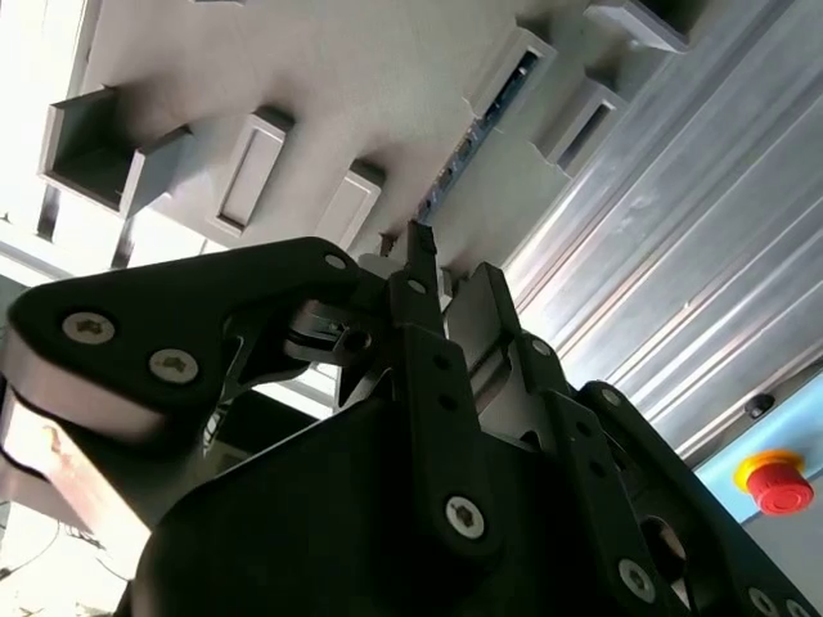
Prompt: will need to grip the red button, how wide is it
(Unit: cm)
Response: 2.7

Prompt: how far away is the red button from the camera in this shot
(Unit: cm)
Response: 27.2

